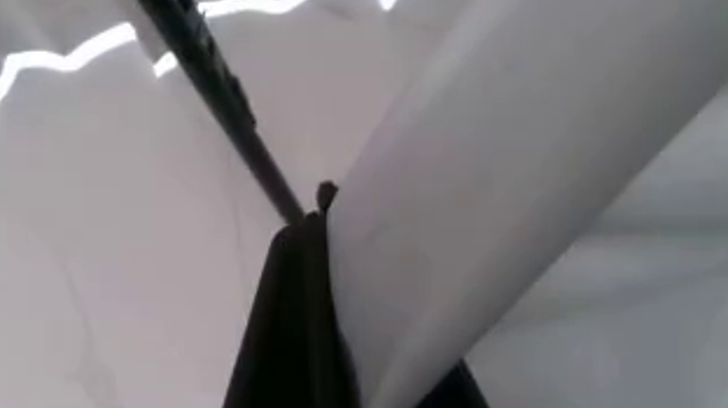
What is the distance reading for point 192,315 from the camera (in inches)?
45.26

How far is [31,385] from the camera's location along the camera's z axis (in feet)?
3.717

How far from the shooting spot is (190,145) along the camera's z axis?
1.316 m

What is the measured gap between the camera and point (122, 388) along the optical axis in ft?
3.637

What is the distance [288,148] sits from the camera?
127.4 cm

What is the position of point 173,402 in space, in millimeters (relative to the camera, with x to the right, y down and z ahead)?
(-281, 295, 1083)

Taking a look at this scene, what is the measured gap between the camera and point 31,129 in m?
1.399

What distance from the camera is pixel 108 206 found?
1280 mm

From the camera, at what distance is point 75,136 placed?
137.0cm

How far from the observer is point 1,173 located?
1.358 m

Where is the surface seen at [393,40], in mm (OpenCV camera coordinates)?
(46, -278, 1344)
